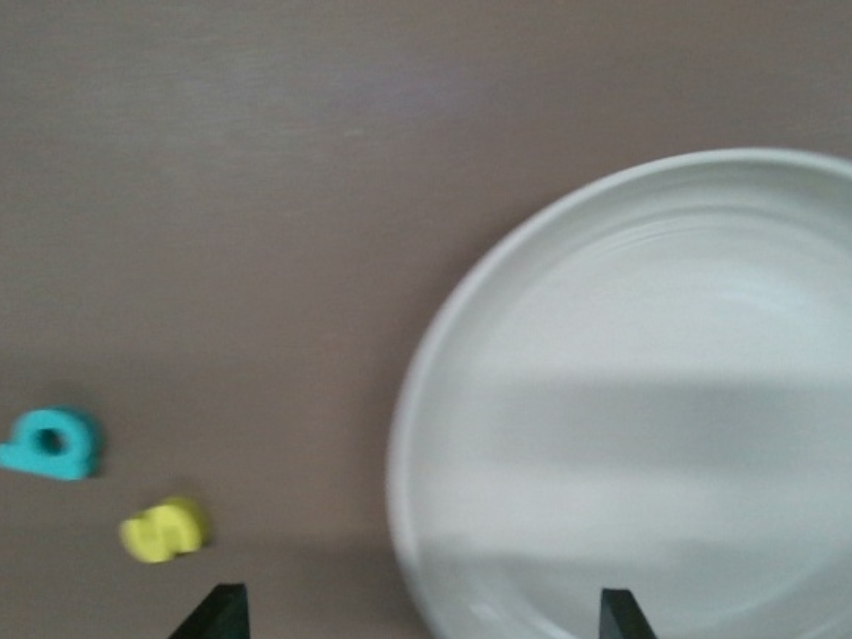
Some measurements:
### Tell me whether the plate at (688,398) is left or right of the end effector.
Right.

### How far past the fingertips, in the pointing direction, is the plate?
4.7 centimetres.

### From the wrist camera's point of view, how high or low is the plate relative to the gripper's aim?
4.9 centimetres up.

